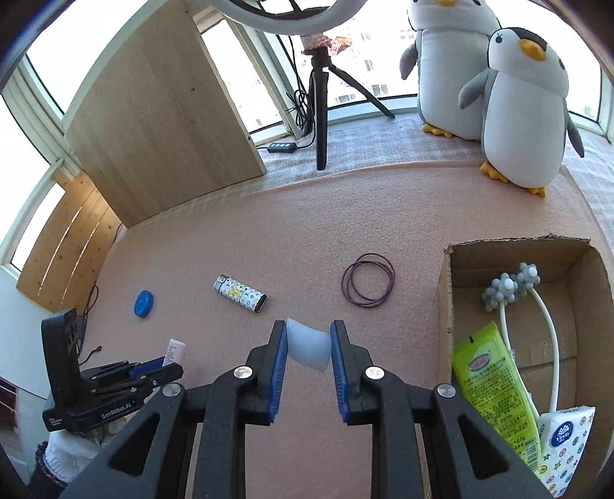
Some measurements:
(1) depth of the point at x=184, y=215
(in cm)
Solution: 45.1
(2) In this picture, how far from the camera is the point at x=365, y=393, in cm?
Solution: 7.0
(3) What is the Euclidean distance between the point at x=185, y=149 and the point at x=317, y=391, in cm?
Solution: 45.9
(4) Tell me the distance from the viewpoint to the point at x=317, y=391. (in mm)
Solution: 191
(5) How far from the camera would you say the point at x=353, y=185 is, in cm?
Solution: 30.3
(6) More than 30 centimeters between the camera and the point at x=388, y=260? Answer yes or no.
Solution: no
